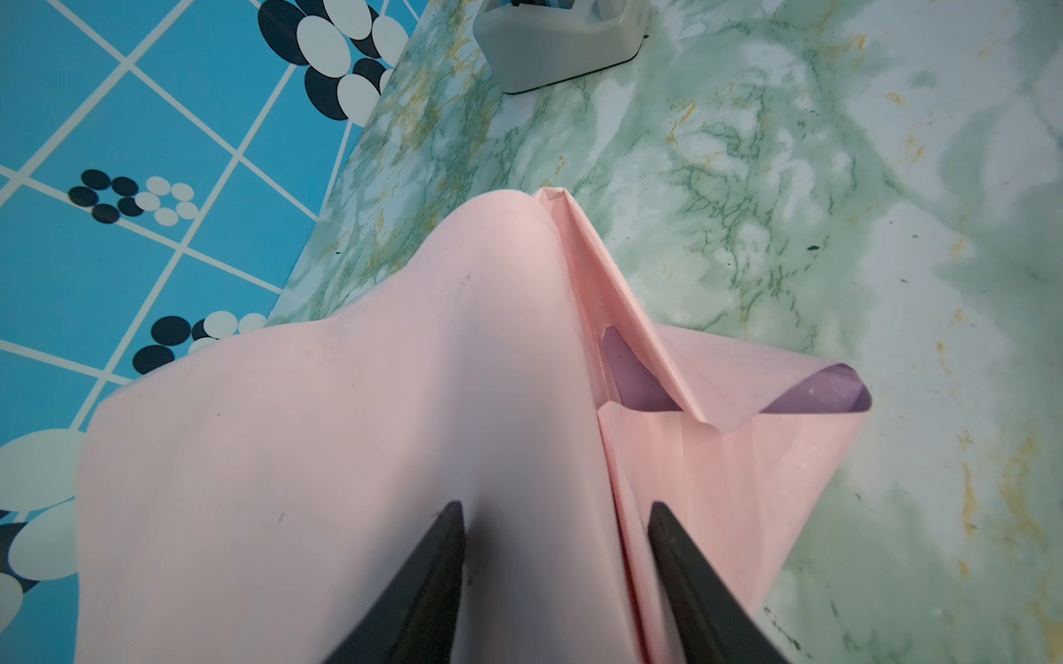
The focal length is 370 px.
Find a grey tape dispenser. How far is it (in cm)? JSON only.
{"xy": [552, 51], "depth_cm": 25.8}
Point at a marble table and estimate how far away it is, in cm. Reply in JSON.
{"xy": [805, 202], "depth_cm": 16.2}
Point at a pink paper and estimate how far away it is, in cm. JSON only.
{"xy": [357, 414], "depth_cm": 12.7}
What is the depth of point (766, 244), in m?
0.163
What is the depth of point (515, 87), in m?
0.291
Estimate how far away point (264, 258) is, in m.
0.382
